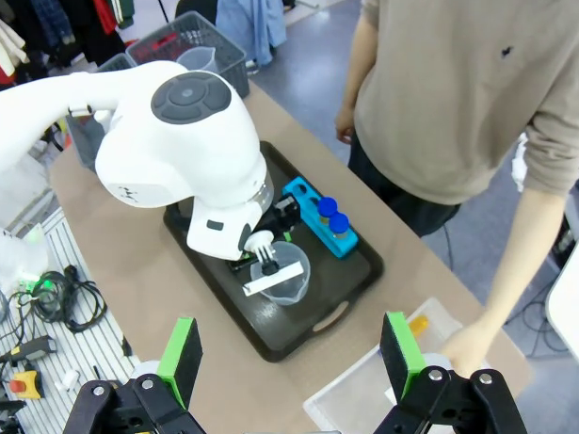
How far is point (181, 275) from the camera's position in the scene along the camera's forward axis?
671 mm

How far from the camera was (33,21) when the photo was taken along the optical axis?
1.138m

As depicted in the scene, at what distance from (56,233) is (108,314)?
0.336m

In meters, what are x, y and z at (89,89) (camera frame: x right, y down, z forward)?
(-0.254, -0.164, 0.365)

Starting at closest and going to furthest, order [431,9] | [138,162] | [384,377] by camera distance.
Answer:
[138,162], [431,9], [384,377]

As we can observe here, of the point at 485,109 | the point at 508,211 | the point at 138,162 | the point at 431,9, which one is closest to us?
the point at 138,162

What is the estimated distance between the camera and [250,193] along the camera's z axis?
0.364 metres

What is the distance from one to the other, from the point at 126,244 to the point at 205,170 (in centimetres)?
50.7

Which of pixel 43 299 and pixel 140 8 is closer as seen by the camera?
pixel 43 299

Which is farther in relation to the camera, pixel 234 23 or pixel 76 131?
pixel 234 23

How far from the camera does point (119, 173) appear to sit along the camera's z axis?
0.979ft

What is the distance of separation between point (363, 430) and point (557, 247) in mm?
1407

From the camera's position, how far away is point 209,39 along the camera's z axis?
843mm

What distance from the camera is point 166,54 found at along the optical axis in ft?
2.873

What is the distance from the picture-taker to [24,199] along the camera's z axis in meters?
1.697

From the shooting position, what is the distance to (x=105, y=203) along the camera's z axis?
0.752 metres

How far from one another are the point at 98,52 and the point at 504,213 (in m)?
2.371

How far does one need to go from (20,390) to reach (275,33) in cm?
203.9

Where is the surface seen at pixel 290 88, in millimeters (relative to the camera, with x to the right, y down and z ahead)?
(7, -775, 1982)

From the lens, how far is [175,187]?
12.74 inches

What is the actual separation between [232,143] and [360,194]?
457mm

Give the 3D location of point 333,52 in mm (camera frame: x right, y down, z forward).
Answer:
(295, -1097, 2095)

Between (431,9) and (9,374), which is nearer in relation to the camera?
(431,9)
